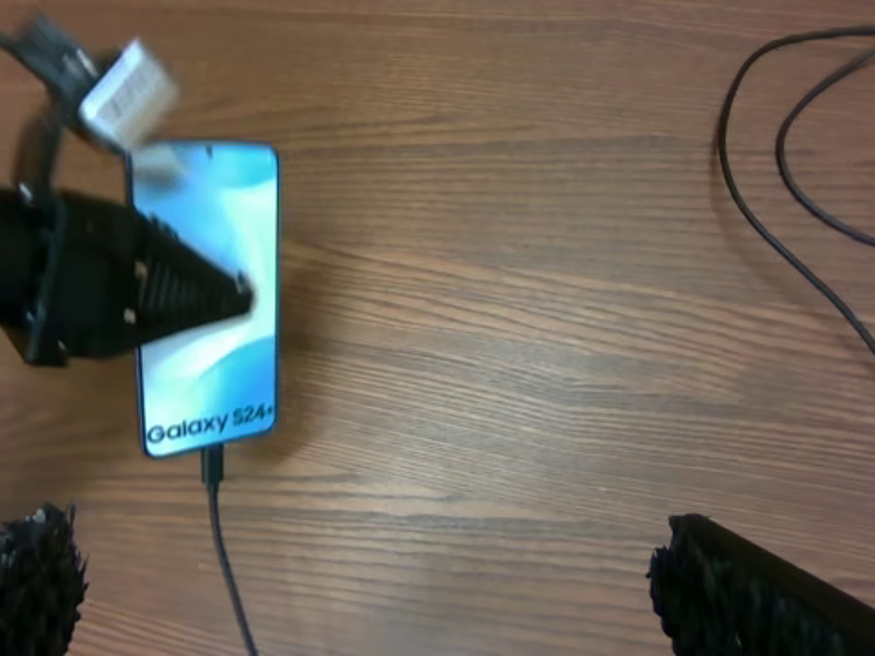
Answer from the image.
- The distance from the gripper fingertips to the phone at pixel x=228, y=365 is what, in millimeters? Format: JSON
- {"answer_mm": 242}
